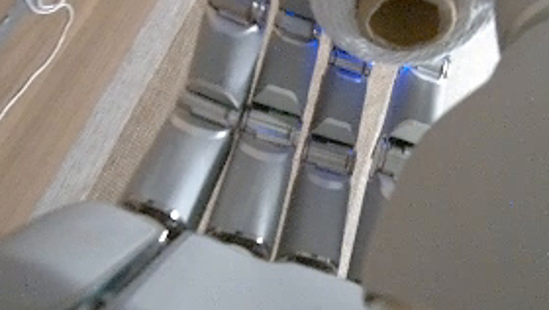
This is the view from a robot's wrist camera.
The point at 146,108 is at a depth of 0.583 metres.
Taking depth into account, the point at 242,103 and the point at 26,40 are 0.310 metres apart.
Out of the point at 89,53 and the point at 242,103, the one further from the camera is the point at 89,53.
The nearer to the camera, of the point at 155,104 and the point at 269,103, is the point at 269,103.
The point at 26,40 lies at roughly 0.357 metres from the camera.
